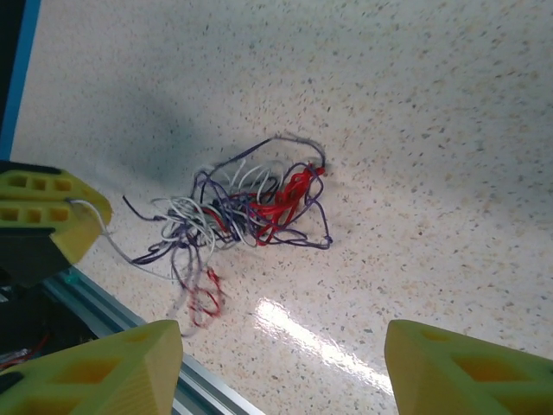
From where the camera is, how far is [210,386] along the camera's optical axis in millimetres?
291

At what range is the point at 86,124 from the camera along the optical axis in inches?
16.80

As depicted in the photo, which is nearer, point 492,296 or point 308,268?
point 492,296

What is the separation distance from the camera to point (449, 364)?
0.216 ft

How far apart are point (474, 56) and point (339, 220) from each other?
129 mm

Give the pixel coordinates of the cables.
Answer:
(251, 207)

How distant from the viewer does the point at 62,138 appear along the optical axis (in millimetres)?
457

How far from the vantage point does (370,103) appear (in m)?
0.231

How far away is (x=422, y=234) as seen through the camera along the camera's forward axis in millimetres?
208

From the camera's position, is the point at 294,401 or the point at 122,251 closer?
the point at 294,401

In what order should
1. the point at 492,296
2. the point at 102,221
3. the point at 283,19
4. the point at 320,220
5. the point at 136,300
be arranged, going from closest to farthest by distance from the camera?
the point at 492,296
the point at 102,221
the point at 320,220
the point at 283,19
the point at 136,300

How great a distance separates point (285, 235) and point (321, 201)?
0.128 ft

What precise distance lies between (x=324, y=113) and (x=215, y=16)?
160 millimetres

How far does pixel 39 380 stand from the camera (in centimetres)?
6.2

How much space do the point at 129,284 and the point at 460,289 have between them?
0.313 meters

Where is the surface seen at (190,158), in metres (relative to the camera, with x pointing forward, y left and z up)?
(0.322, 0.083, 0.050)

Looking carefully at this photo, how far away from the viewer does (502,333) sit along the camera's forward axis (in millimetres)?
183

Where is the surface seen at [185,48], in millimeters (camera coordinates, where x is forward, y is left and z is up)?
(336, 92, 162)
